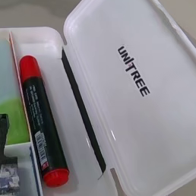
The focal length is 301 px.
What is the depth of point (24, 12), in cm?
34.0
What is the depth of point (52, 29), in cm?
30.3
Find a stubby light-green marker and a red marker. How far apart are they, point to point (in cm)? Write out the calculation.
Stubby light-green marker: pixel (1, 95), depth: about 24.7 cm
Red marker: pixel (42, 122), depth: about 23.4 cm
Offset across the image: about 4.2 cm
Depth offset = 24.7 - 23.4 = 1.3 cm
Straight-line distance = sqrt(offset across the image^2 + depth offset^2) = sqrt(4.2^2 + 1.3^2) = 4.4 cm
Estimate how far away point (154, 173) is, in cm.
19.2
